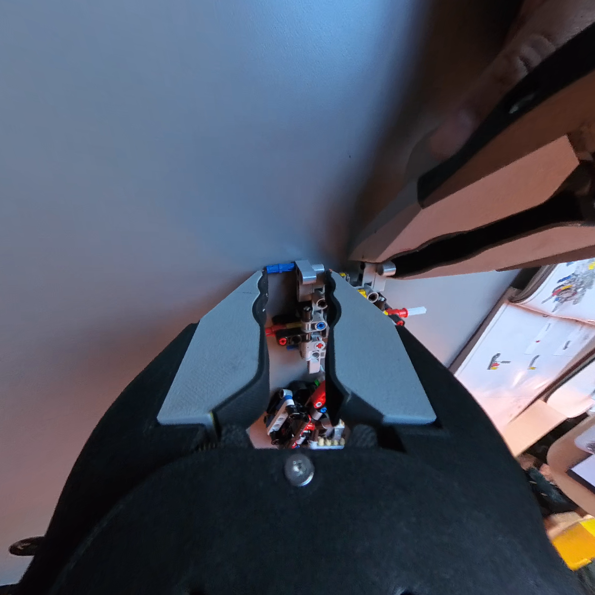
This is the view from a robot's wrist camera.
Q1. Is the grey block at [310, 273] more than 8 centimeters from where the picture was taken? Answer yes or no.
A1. yes

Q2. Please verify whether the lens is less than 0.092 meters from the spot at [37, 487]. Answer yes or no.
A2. no

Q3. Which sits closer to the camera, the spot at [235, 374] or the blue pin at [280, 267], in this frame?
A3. the spot at [235, 374]

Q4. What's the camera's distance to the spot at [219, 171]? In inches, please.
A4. about 4.7 inches

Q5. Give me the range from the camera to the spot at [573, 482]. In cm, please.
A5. about 31.7 centimeters

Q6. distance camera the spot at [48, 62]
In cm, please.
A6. about 9.0 centimeters

